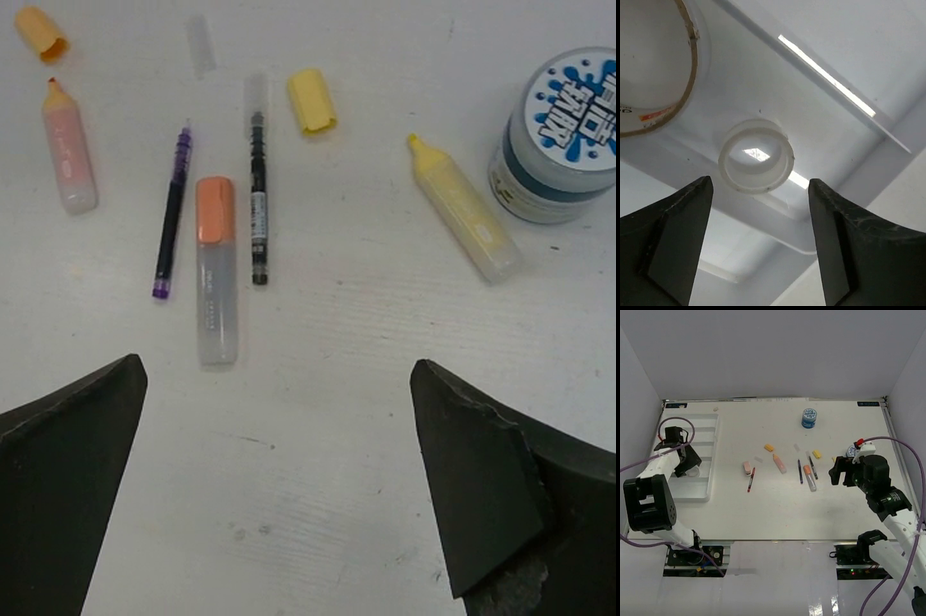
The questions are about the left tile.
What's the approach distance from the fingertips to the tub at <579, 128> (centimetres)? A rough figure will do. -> 13 cm.
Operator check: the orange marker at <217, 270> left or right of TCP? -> Left.
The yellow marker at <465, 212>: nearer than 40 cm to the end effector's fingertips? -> Yes.
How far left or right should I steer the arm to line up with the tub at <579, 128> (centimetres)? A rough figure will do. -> 13 cm right.
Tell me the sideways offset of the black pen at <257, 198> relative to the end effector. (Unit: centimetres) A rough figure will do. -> 2 cm left.
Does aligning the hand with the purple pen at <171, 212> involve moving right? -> No.
